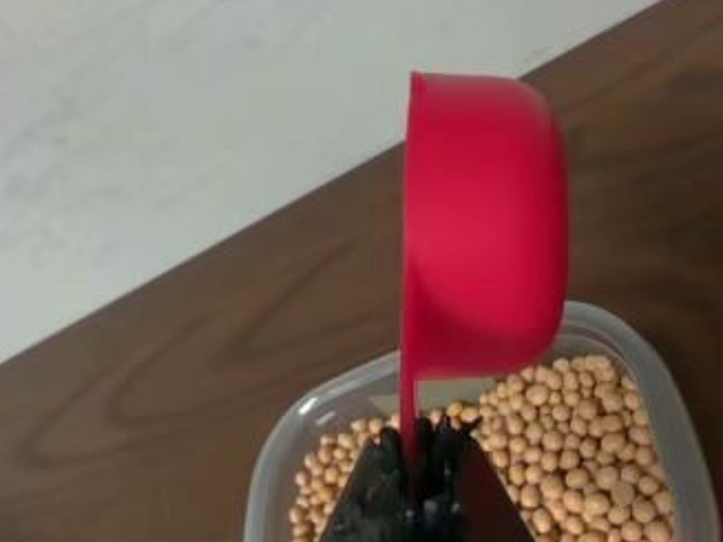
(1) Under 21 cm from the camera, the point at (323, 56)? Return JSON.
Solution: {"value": false}
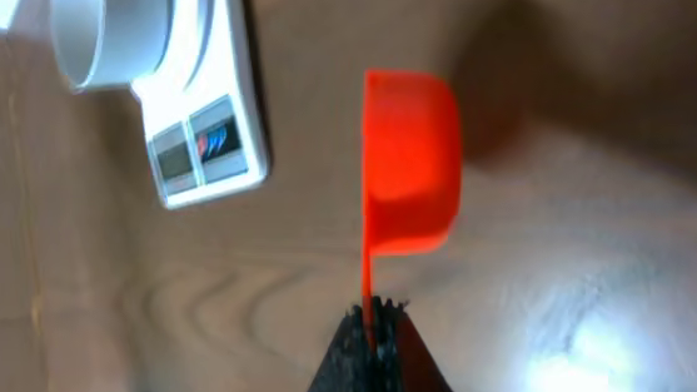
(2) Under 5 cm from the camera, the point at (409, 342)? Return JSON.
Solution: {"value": false}
